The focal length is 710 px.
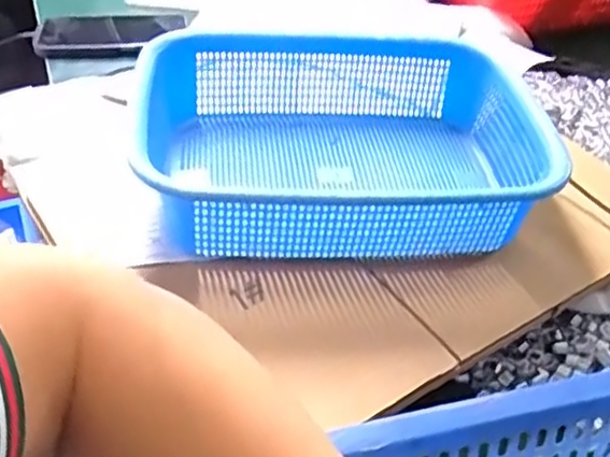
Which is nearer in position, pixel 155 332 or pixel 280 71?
pixel 155 332

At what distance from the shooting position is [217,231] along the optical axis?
44.5 centimetres

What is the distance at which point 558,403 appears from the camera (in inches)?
13.94

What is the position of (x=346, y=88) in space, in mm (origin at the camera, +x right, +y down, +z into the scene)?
(35, -116, 590)

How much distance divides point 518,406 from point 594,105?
45.3 centimetres

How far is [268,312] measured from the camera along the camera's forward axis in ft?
1.467

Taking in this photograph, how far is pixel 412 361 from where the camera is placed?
0.421 meters

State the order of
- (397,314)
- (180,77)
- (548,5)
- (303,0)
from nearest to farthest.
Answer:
(397,314) < (180,77) < (548,5) < (303,0)

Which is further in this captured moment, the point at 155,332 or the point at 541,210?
the point at 541,210

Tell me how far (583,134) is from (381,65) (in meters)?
0.220

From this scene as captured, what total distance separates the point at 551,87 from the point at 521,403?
1.541ft

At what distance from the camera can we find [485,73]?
1.828ft

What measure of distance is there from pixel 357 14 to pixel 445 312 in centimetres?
50.8

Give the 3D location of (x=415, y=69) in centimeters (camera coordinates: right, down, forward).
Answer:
(9.1, -13.0, 57.9)

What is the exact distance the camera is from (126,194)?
0.723 metres

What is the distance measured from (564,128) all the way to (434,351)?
0.337 m

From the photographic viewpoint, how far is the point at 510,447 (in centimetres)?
36.0

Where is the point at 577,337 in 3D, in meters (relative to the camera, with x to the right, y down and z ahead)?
(0.192, 0.077, 0.495)

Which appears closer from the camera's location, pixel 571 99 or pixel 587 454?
pixel 587 454

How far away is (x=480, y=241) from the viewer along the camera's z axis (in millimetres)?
479

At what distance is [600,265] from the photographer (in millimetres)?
491

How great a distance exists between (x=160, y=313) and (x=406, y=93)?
0.378 m

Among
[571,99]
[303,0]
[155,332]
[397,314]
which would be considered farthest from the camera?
[303,0]
